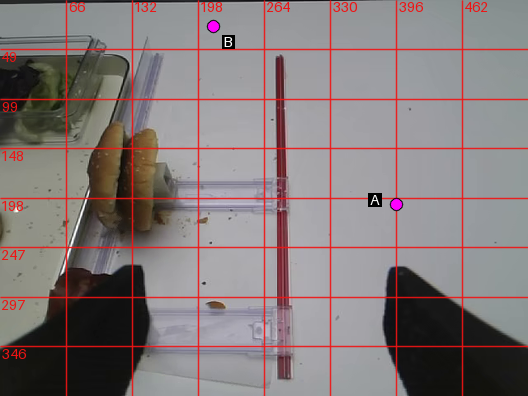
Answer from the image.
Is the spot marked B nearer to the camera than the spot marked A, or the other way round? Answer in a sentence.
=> In this photo, of the spot marked A and the spot marked B, the one closer to the camera is the spot marked A.
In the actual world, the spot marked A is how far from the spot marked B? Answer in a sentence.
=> The distance separating the spot marked A and the spot marked B is roughly 0.38 meters.
